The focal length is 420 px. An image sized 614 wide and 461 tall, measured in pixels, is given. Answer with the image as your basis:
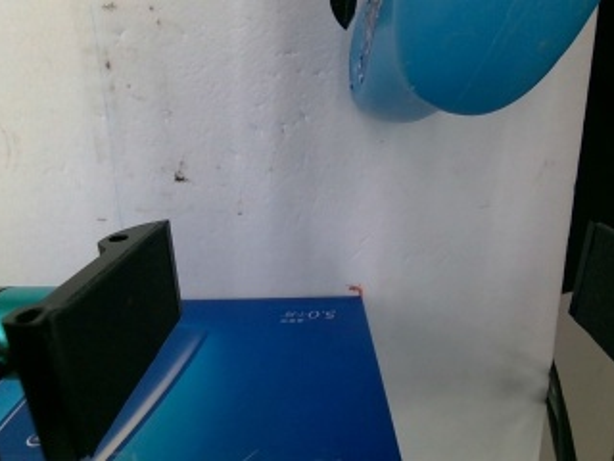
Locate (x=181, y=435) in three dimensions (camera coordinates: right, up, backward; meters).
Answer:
(-0.047, -0.076, -0.159)

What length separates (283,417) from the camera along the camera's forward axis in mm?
165

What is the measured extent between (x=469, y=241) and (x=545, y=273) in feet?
0.201

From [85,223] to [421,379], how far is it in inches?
9.87

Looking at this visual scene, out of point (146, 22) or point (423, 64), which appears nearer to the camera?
point (423, 64)

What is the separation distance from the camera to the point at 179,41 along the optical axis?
0.814 feet

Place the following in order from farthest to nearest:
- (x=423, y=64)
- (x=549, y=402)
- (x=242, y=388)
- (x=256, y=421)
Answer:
(x=549, y=402)
(x=242, y=388)
(x=256, y=421)
(x=423, y=64)

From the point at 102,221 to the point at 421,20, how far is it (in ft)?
0.786

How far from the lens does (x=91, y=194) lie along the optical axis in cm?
27.1

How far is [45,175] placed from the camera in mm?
269

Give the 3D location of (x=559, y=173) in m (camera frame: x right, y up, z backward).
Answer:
(0.165, 0.037, -0.260)

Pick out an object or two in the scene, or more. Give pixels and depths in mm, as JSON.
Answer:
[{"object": "blue box", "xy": [267, 383], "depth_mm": 188}]

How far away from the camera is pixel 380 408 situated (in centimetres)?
16.9

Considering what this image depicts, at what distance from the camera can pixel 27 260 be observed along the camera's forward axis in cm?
28.2

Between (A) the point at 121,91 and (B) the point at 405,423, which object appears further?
(B) the point at 405,423

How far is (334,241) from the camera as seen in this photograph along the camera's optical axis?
0.274 meters

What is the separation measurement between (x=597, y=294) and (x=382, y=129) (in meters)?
0.185

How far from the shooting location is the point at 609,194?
1.031 ft
